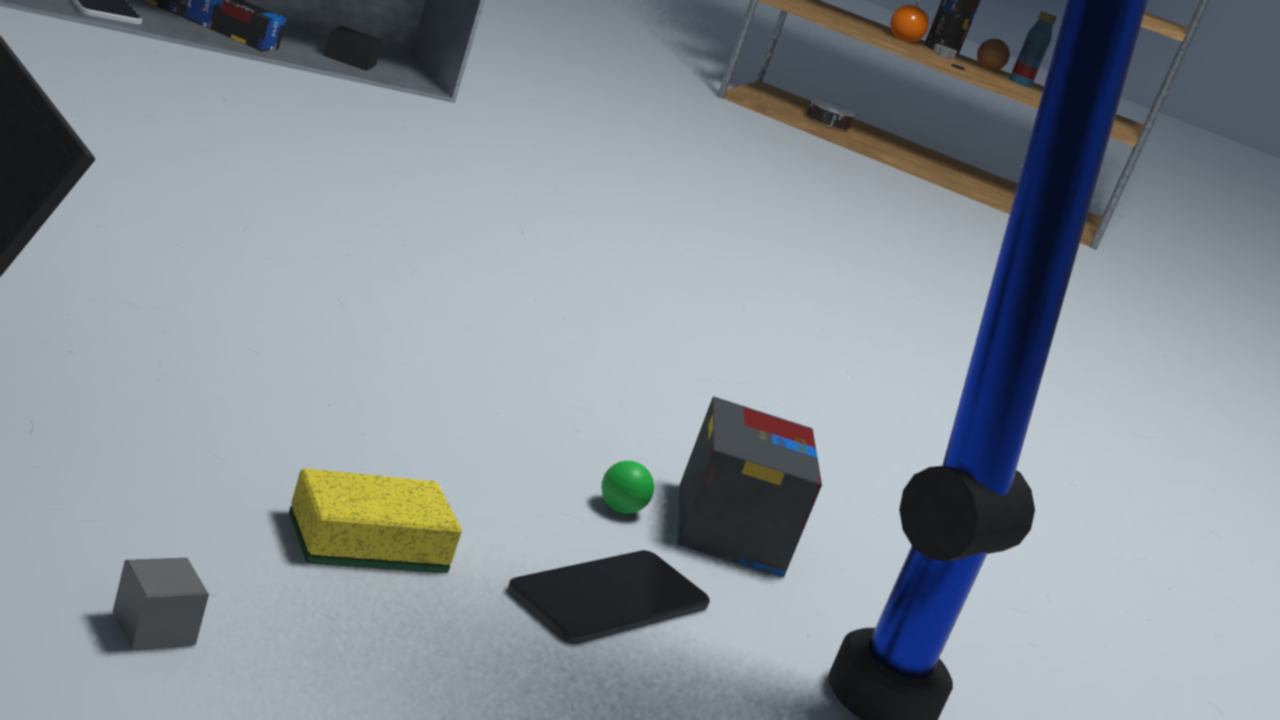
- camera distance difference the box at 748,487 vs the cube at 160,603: 309 millimeters
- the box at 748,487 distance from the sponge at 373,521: 295 millimeters
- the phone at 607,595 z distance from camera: 1043 millimeters
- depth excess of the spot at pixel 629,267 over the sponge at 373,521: 763 millimeters
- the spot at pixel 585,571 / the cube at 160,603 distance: 315 millimeters
